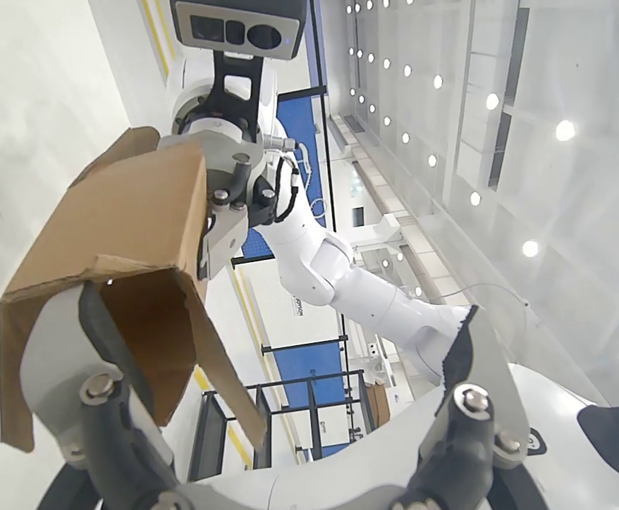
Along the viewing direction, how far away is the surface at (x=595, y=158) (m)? 3.47 meters
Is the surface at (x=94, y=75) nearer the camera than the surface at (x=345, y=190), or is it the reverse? the surface at (x=94, y=75)
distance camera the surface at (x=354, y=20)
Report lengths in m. 6.67 meters
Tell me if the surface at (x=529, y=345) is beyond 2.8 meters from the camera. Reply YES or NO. YES
